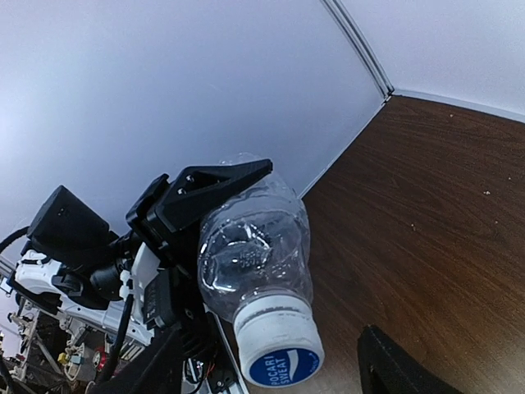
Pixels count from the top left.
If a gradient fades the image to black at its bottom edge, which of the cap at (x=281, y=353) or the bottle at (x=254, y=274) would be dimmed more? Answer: the cap
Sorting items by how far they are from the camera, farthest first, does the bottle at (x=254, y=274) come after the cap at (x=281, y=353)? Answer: no
